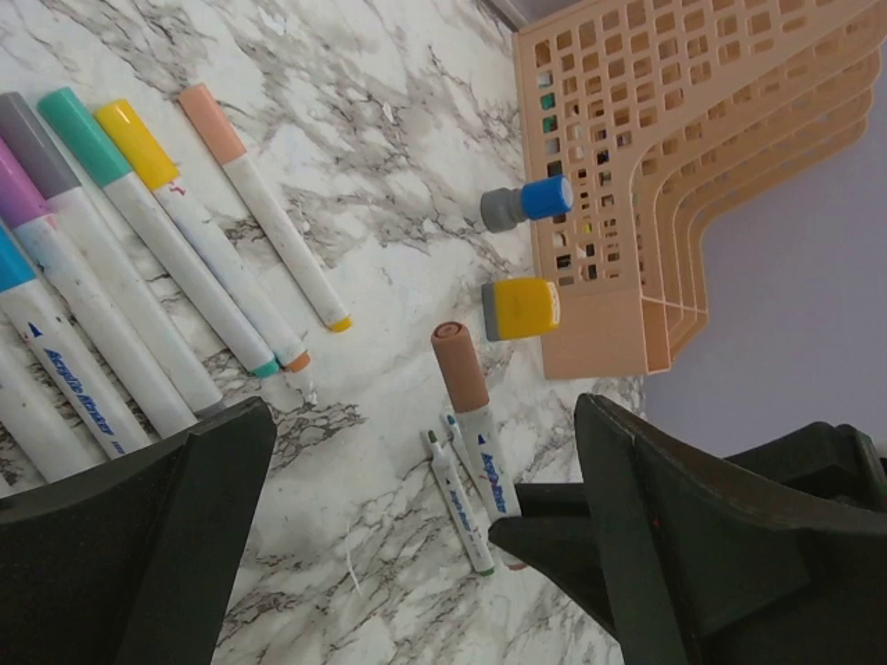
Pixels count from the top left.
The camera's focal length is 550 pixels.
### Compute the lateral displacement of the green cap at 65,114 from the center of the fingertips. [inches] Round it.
Close to 5in to the left.

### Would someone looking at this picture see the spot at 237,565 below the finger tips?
Yes.

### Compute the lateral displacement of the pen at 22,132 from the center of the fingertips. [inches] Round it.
Close to 5in to the left.

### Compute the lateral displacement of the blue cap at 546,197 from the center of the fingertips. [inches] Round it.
Close to 3in to the right.

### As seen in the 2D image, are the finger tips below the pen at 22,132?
Yes.

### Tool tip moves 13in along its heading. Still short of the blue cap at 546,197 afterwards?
No.

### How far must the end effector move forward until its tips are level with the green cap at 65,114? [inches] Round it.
Approx. 3in.

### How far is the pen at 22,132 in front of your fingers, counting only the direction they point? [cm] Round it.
7cm.

